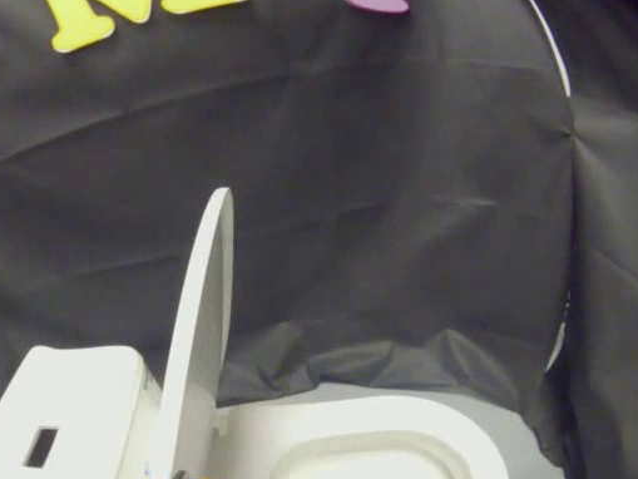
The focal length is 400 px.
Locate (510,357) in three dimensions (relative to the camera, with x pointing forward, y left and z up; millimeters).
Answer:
(1104, -627, -356)

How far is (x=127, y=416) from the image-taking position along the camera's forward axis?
376 mm

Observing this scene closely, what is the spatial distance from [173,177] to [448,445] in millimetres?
808

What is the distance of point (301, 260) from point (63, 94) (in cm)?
73.4

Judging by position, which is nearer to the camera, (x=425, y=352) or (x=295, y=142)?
(x=295, y=142)

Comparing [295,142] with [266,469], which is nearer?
[266,469]

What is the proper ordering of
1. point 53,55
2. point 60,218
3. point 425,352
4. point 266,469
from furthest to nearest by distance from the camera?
point 425,352, point 60,218, point 53,55, point 266,469

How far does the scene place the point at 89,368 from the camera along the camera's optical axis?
448 millimetres

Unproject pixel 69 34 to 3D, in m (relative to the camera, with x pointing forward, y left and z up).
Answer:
(0.606, 0.426, 0.522)

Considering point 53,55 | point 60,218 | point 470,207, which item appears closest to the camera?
point 53,55

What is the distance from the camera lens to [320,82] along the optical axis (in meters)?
0.817

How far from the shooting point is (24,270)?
851mm

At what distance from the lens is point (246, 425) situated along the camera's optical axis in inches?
20.78

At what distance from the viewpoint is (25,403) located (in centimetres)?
36.9

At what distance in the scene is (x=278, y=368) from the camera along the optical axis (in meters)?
1.246

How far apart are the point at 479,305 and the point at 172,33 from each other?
1072mm

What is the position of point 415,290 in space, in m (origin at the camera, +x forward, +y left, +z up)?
(1.146, -0.285, -0.151)

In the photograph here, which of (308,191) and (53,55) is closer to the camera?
(53,55)

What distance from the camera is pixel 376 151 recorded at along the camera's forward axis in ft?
3.070

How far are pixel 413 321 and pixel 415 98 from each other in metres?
0.726

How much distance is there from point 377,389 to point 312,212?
2.345ft

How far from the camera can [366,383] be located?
1273mm

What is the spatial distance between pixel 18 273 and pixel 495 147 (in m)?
1.282
